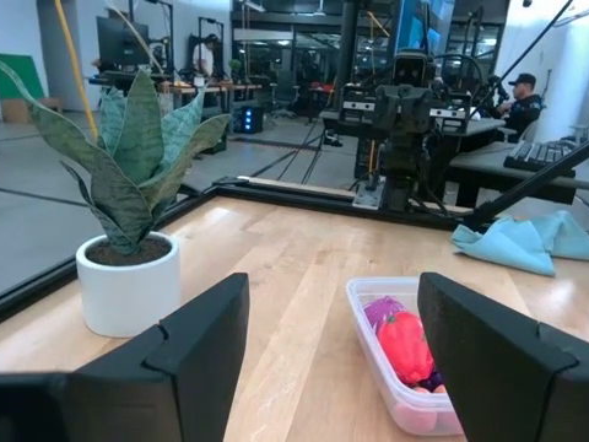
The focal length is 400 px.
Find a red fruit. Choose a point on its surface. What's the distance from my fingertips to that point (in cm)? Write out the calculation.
Where the fingertips would meet: pixel (338, 293), depth ≈ 11.0 cm
Red fruit: pixel (400, 333), depth ≈ 32.8 cm
Forward = object depth - fingertip depth = 32.8 - 11.0 = 21.8 cm
Right of the fingertips ≈ 7.2 cm
Down from the fingertips ≈ 7.1 cm
Distance = √(forward² + right² + down²) = √(21.8² + 7.2² + 7.1²) = 24.0 cm
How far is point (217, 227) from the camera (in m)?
0.651
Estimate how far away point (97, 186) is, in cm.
34.0
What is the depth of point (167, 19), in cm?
403.3
